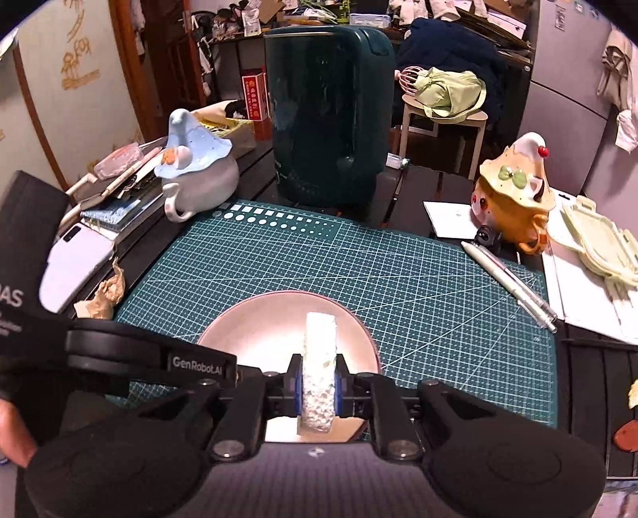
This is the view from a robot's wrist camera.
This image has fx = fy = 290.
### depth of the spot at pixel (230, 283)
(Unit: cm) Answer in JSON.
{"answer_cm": 29.2}

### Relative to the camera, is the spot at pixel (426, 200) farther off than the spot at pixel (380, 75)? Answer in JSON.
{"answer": true}

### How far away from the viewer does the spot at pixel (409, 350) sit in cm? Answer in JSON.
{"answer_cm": 23.7}

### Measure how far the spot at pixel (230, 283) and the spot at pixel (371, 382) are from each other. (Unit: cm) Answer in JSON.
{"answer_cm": 23.0}

